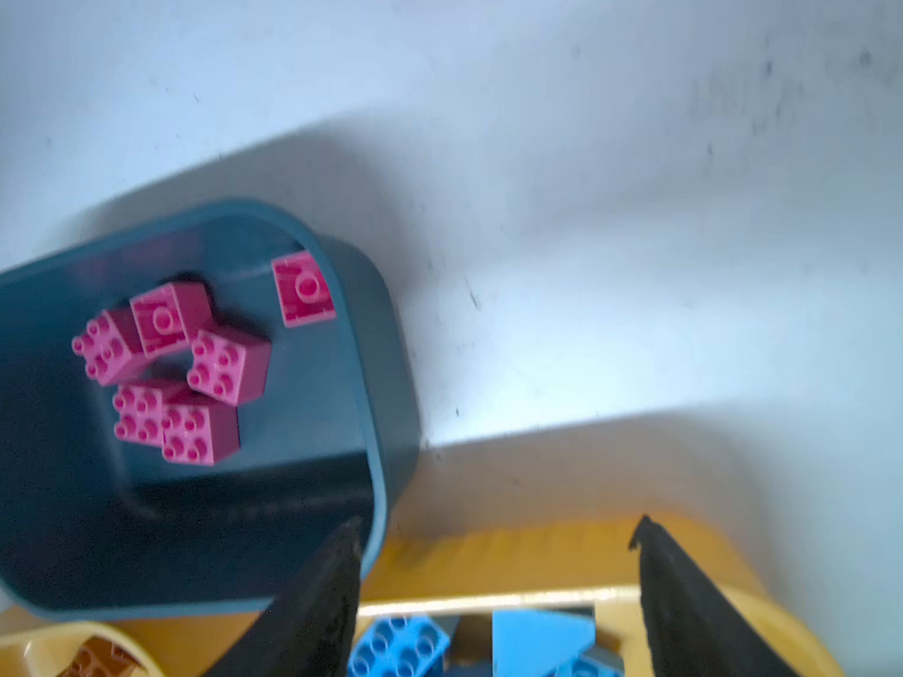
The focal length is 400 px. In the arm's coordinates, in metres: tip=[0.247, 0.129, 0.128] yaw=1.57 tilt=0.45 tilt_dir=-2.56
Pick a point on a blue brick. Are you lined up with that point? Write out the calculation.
Blue brick: at (401, 645)
Going straight down, the gripper lands at: (555, 396)
Error right in the image ≈ -0.066 m
Error up in the image ≈ -0.103 m
Image right, in the arm's axes = (cos(yaw), sin(yaw)) = (cos(1.57), sin(1.57)) = (0.001, 1.000)
Image up, in the arm's axes = (-sin(yaw), cos(yaw)) = (-1.000, 0.001)
Move = error right × image right + error up × image up = -0.066 × (0.001, 1.000) + (-0.103) × (-1.000, 0.001) = (0.103, -0.066) m
Target = tip + move = (0.247, 0.129) + (0.103, -0.066) = (0.350, 0.063) m
Length of the move = √(0.103² + (-0.066)²) = 0.122 m
Lined up (within 0.02 m)? 0.122 ≥ 0.02, so no
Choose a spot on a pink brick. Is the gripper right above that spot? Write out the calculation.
Pink brick: at (302, 289)
Going straight down, the gripper lands at: (555, 396)
Error right in the image ≈ -0.125 m
Error up in the image ≈ 0.052 m
Image right, in the arm's axes = (cos(yaw), sin(yaw)) = (cos(1.57), sin(1.57)) = (0.001, 1.000)
Image up, in the arm's axes = (-sin(yaw), cos(yaw)) = (-1.000, 0.001)
Move = error right × image right + error up × image up = -0.125 × (0.001, 1.000) + 0.052 × (-1.000, 0.001) = (-0.052, -0.125) m
Target = tip + move = (0.247, 0.129) + (-0.052, -0.125) = (0.195, 0.004) m
Length of the move = √((-0.052)² + (-0.125)²) = 0.135 m
Lined up (within 0.02 m)? 0.135 ≥ 0.02, so no
